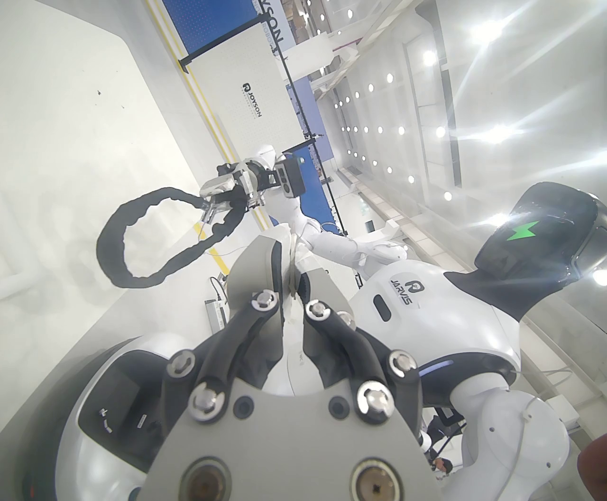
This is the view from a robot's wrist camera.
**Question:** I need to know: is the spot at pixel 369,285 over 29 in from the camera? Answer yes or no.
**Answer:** no

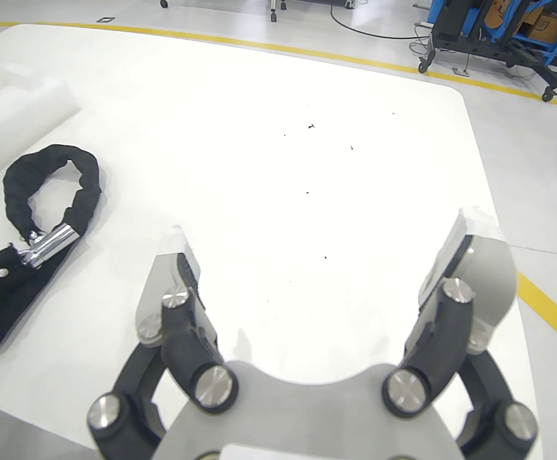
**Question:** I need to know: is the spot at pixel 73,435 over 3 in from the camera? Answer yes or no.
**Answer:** yes

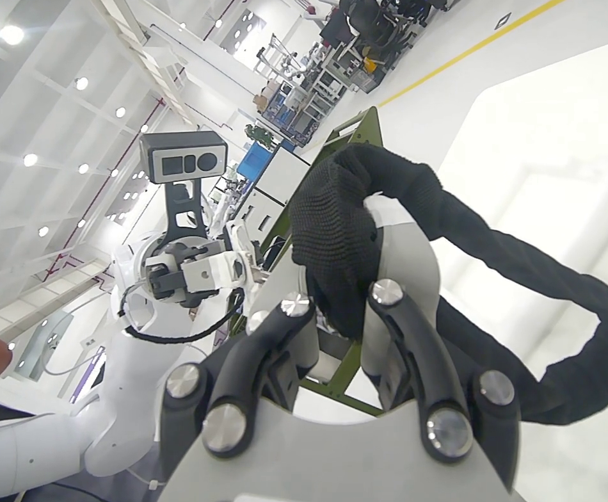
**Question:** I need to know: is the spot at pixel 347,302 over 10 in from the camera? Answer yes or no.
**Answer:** no

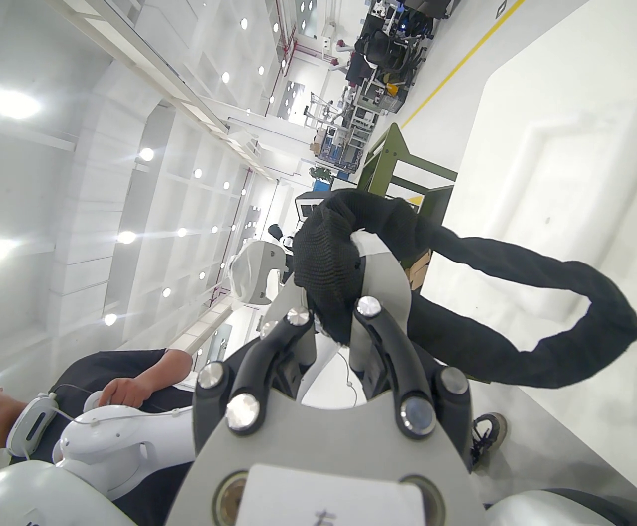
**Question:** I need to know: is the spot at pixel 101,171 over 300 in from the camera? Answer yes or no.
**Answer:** no

